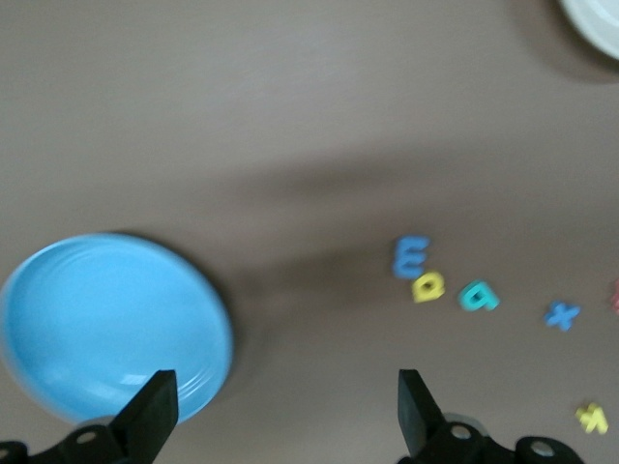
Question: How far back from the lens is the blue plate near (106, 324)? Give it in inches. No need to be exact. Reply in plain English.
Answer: Depth: 13 in.

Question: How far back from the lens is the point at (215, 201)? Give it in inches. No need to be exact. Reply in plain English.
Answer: Depth: 13 in.

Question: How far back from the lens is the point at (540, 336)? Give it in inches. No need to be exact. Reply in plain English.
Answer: Depth: 14 in.

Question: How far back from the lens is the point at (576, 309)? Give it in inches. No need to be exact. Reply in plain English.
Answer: Depth: 14 in.

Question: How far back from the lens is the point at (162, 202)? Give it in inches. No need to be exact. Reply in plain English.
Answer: Depth: 13 in.

